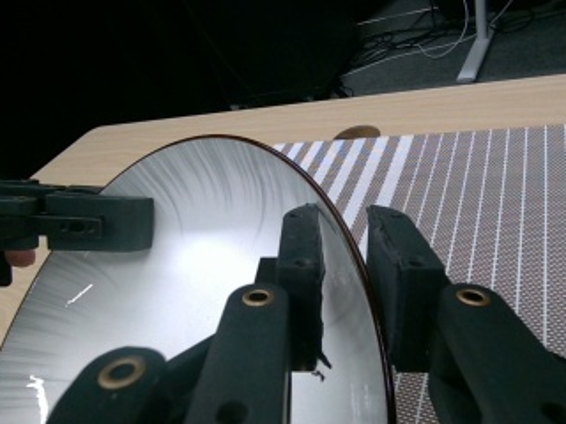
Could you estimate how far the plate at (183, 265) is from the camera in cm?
17.0 cm
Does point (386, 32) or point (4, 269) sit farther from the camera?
point (386, 32)
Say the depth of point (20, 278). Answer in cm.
41.4 cm
